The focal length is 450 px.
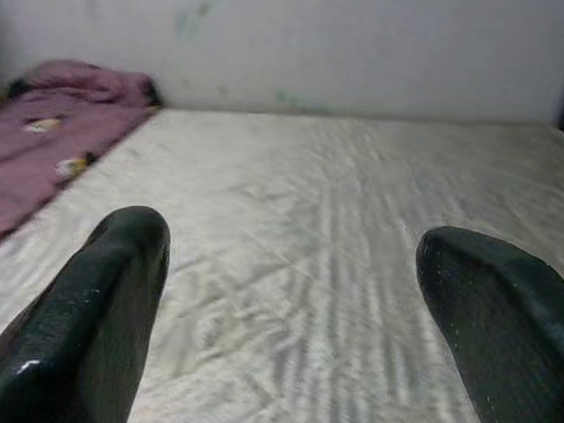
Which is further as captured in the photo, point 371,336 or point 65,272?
point 371,336

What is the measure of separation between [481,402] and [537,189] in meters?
1.076

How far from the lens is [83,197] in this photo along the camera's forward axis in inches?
36.16

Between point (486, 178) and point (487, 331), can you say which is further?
point (486, 178)

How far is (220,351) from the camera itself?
57.2cm

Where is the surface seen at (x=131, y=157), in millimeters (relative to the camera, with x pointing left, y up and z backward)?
(377, 136, -1101)

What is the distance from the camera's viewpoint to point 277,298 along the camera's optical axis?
0.663 m

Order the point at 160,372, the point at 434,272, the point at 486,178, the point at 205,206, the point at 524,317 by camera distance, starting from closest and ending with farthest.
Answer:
the point at 524,317 < the point at 434,272 < the point at 160,372 < the point at 205,206 < the point at 486,178

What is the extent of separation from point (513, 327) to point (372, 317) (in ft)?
1.930

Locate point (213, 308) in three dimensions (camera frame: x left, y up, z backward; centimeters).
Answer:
(10.1, -14.0, -64.1)

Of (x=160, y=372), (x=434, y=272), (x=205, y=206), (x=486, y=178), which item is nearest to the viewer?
(x=434, y=272)

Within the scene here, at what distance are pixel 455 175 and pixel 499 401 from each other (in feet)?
3.455

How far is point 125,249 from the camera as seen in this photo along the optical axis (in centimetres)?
7.9

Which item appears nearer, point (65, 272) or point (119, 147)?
point (65, 272)

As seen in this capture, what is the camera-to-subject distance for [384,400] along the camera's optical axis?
51.7 centimetres

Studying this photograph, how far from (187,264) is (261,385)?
0.268 meters

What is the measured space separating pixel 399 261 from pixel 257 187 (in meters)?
0.356

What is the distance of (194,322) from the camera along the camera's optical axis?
2.021 feet

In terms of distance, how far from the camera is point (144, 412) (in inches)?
19.38

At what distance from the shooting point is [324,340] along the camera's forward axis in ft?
1.951

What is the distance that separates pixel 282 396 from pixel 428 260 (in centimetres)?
46.4

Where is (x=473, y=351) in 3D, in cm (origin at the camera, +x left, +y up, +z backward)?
(-3.5, -2.6, -8.2)

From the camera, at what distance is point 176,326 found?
0.609 metres
